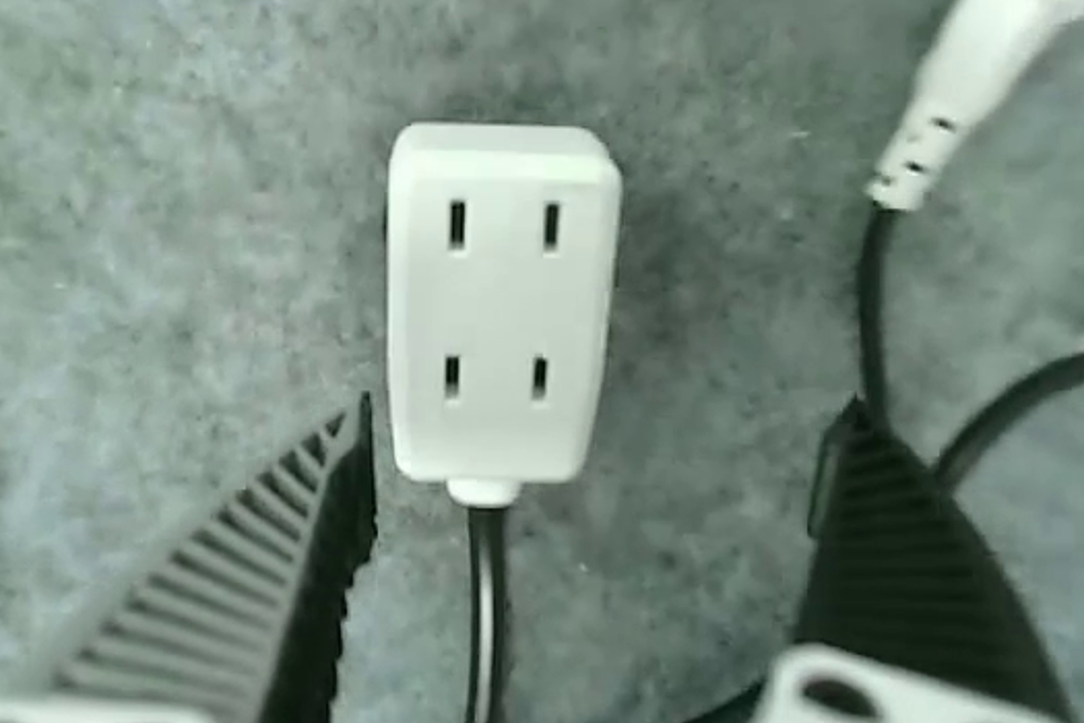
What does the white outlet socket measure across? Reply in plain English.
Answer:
To grasp the white outlet socket, the gripper must open about 26 millimeters.
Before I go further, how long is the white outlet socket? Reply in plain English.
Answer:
The length of the white outlet socket is about 48 millimeters.
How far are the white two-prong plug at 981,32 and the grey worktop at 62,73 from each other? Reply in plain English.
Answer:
The direct distance between the white two-prong plug and the grey worktop works out to 119 millimeters.
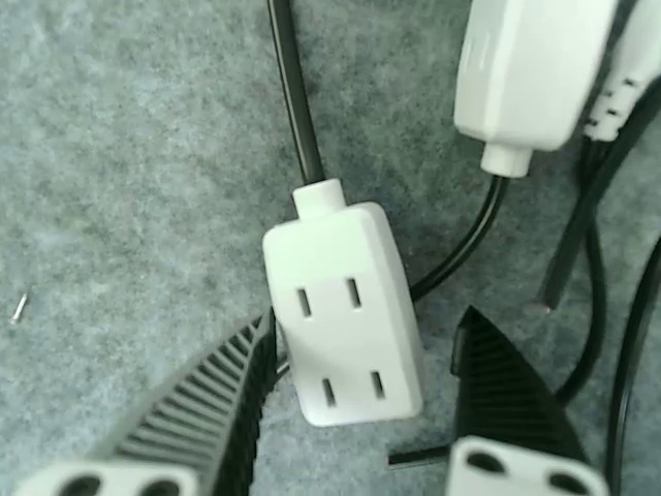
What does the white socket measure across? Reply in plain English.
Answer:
To grasp the white socket, the gripper must open about 28 millimeters.
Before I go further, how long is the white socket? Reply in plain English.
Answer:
The length of the white socket is about 50 millimeters.
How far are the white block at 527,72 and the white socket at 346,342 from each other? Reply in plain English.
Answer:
The direct distance between the white block and the white socket works out to 60 millimeters.
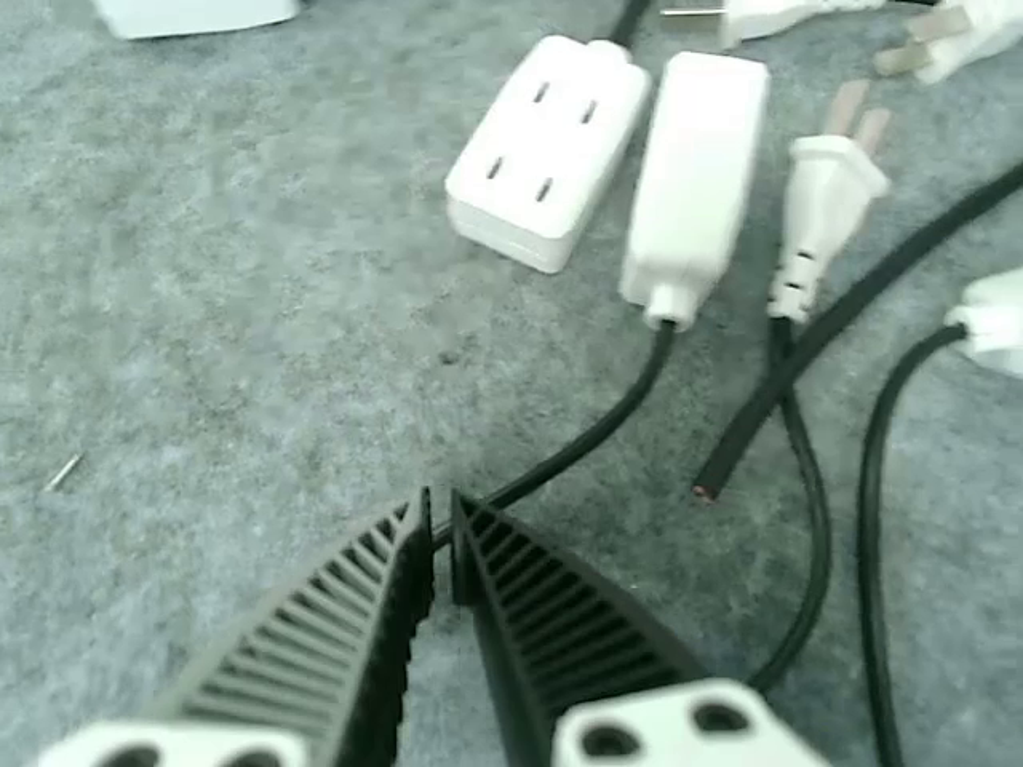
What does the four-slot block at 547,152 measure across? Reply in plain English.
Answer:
To grasp the four-slot block at 547,152, the gripper must open about 28 millimeters.
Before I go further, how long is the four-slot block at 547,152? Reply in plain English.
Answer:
The length of the four-slot block at 547,152 is about 49 millimeters.
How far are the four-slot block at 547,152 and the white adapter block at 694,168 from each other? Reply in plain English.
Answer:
The direct distance between the four-slot block at 547,152 and the white adapter block at 694,168 works out to 29 millimeters.
